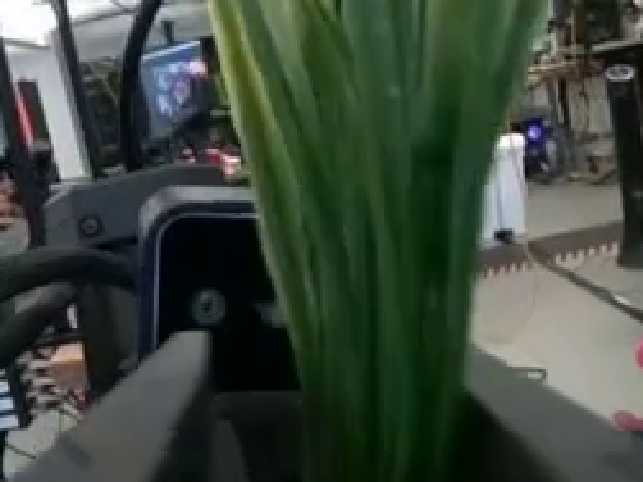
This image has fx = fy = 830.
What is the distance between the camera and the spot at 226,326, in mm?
208
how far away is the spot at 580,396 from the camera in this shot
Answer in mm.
3001
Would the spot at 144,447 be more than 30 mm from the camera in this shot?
yes
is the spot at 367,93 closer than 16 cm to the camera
yes
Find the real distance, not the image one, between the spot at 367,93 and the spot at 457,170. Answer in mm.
11
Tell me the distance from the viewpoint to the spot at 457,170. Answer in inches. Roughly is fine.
3
